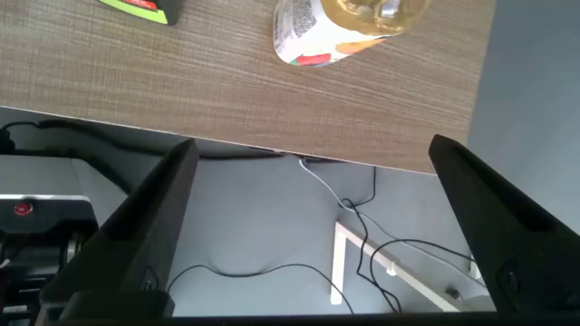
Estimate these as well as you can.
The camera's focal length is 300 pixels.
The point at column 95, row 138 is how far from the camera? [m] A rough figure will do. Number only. 0.82
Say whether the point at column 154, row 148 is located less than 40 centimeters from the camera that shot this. No.
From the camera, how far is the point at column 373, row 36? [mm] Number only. 179
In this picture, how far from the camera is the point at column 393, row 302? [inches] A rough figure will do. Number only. 55
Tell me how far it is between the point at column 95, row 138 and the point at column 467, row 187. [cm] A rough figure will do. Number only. 94
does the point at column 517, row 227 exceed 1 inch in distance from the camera Yes.
